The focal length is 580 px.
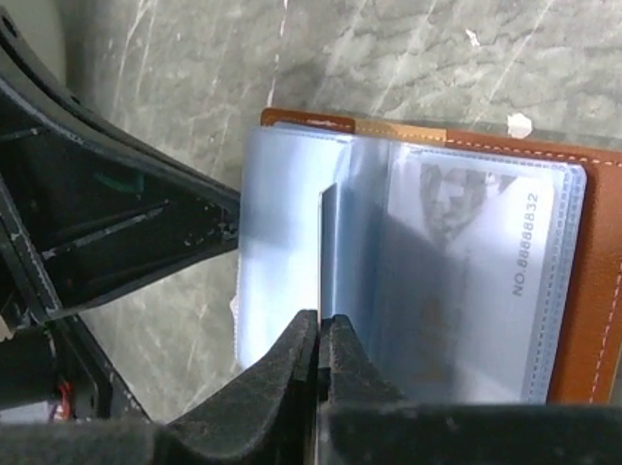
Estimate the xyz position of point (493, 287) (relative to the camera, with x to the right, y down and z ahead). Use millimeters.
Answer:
(46, 14, 142)

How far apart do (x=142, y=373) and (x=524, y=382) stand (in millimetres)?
281

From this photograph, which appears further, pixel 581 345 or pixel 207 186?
pixel 207 186

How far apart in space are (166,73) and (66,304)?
0.520ft

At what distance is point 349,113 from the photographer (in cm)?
20.1

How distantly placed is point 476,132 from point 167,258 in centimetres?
12.1

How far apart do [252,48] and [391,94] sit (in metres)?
0.09

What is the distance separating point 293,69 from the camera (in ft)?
0.74

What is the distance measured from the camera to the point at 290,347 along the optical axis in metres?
0.12

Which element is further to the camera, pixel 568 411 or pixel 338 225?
pixel 338 225

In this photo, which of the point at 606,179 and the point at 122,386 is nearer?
the point at 606,179

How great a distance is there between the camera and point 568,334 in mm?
130

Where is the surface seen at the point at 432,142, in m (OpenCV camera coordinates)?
(0.035, -0.026, 0.164)

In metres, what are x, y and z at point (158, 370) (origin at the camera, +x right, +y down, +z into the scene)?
(-0.090, 0.082, 0.344)

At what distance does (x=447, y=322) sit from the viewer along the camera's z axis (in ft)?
0.51

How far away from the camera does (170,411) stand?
1.093 feet

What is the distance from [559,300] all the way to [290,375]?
69mm

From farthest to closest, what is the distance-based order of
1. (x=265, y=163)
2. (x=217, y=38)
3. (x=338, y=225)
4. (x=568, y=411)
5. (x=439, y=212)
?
(x=217, y=38) > (x=265, y=163) > (x=338, y=225) > (x=439, y=212) > (x=568, y=411)

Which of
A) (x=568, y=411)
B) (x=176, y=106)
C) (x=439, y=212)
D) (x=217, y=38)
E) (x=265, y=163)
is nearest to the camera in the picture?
(x=568, y=411)

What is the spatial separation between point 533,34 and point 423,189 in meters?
0.05

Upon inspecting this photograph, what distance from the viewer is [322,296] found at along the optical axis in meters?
0.18

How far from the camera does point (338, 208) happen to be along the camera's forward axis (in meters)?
0.18

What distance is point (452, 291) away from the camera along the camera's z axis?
5.99 inches
